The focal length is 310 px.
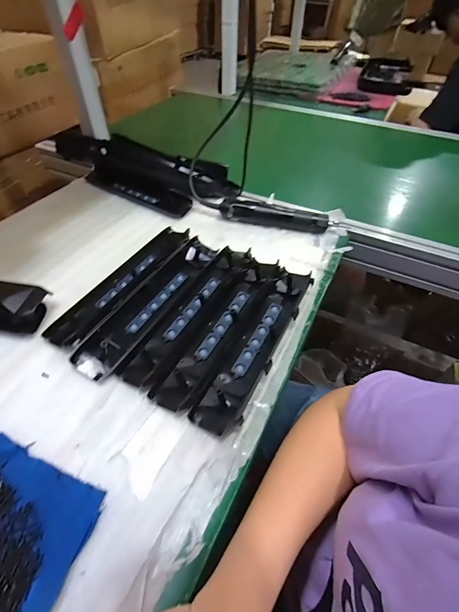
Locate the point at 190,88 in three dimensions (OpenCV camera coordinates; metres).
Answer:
(-0.188, -1.060, 1.518)

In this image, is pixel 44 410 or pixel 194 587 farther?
pixel 44 410

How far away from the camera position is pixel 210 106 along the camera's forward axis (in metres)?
1.107

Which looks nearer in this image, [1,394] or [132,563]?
[132,563]

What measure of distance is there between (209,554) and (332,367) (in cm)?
79.5

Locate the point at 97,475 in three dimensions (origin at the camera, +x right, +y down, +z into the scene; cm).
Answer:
(-12.6, 16.2, 29.7)

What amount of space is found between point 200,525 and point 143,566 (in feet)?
0.175

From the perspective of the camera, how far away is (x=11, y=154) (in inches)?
40.81

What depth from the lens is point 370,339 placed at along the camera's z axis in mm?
1093

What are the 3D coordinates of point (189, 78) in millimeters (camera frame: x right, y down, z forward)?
(-189, -1089, 1493)

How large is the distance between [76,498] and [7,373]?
17.8 centimetres

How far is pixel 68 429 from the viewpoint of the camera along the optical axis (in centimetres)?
32.8

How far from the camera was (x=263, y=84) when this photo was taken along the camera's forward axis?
1192 millimetres

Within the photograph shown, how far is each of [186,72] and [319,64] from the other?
0.609 metres

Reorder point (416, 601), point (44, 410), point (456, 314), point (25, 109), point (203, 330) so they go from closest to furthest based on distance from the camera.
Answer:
point (416, 601)
point (44, 410)
point (203, 330)
point (25, 109)
point (456, 314)

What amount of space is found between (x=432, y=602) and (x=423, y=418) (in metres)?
0.106

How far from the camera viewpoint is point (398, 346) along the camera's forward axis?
3.813ft

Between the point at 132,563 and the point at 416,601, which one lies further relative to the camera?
the point at 132,563

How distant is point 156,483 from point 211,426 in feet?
0.237

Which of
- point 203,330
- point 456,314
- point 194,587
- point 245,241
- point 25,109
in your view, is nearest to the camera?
point 194,587

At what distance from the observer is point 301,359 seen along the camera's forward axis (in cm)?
103.3

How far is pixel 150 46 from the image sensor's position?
4.046ft

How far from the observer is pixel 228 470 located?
306 mm
